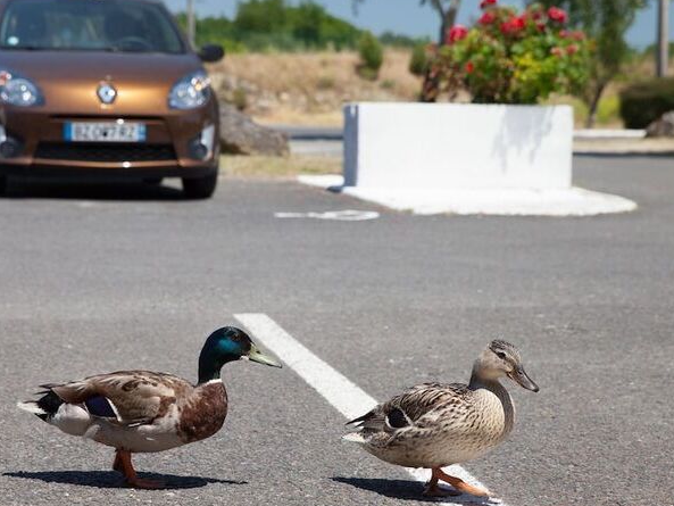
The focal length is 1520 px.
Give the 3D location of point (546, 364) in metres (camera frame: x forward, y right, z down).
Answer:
(6.73, 0.92, 0.49)

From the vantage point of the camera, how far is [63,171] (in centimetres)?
1377

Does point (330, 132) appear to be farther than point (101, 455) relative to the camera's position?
Yes

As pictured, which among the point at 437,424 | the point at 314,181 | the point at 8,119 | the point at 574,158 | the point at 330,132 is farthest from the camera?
the point at 330,132

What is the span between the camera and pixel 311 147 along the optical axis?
29.7 metres

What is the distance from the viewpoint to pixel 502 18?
17.4 meters

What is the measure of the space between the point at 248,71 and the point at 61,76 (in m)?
62.7

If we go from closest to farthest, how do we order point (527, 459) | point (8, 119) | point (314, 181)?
point (527, 459) → point (8, 119) → point (314, 181)

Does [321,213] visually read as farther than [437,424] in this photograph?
Yes

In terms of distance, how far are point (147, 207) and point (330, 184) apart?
337 centimetres

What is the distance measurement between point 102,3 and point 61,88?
84.4 inches

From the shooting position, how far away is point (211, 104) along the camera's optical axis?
14409 mm

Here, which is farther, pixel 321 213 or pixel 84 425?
pixel 321 213

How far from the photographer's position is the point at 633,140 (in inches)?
1535

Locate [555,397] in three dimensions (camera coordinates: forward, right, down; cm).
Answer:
(604, 86, 57)

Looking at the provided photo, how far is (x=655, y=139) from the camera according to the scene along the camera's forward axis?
130 ft

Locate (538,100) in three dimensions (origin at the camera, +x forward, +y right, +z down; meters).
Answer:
(17.25, 2.28, -1.73)

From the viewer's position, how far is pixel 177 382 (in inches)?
173

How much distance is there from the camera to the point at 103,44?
15.0 m

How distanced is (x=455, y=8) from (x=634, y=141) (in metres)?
7.04

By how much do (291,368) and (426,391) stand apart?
2158mm

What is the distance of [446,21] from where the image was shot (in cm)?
4241

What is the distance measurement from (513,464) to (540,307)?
3.51 meters
